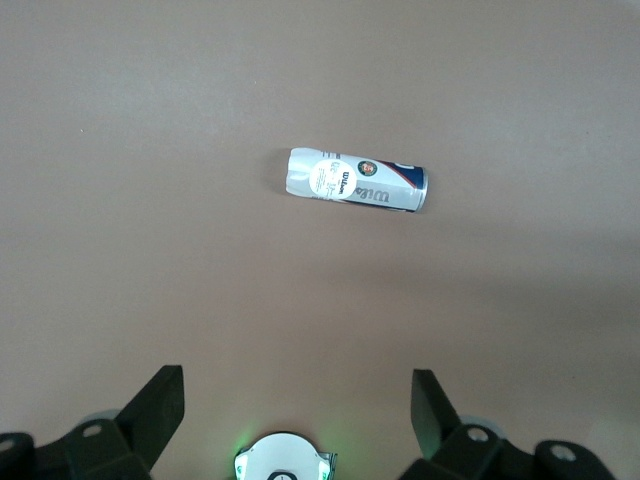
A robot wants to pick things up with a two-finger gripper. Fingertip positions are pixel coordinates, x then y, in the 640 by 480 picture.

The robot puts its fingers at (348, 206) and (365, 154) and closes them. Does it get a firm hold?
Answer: Yes

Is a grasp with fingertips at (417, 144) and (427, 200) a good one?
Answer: No

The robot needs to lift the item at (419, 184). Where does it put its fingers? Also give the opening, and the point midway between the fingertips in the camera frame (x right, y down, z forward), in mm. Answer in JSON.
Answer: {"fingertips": [[350, 208], [360, 151]], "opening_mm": 90, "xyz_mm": [51, -100, 611]}

